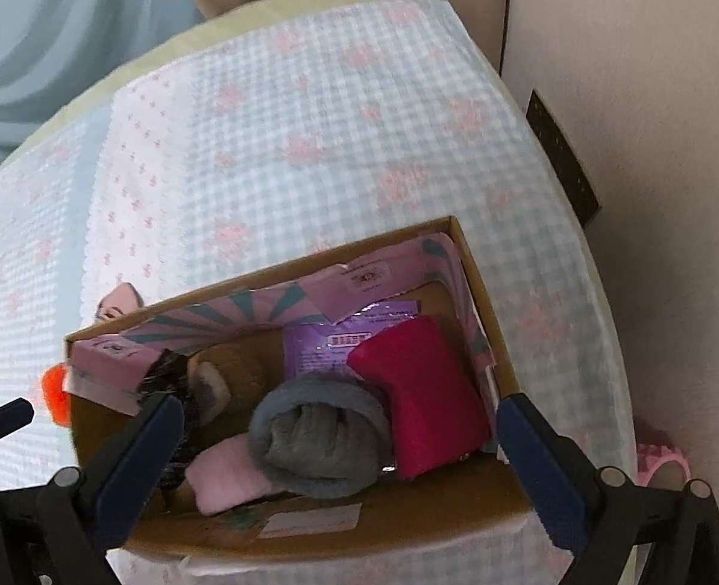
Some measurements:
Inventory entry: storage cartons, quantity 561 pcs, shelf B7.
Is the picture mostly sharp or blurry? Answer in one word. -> Sharp
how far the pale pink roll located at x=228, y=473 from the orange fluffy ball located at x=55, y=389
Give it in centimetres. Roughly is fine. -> Roughly 21 centimetres.
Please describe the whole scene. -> An open cardboard box holding soft rolled items and a purple packet sits on a surface covered with a checked, floral cloth. Dark gripper fingers reach in from the lower edges of the picture. A plain wall runs along the right side.
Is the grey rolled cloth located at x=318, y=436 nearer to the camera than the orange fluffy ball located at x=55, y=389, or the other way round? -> It looks like the grey rolled cloth is nearer.
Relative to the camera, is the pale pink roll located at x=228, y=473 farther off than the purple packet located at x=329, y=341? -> no
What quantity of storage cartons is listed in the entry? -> 561 pcs
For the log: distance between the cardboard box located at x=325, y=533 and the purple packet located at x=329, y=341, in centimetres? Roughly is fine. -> My estimate is 14 centimetres.
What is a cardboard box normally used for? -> It is used for storing or carrying things.
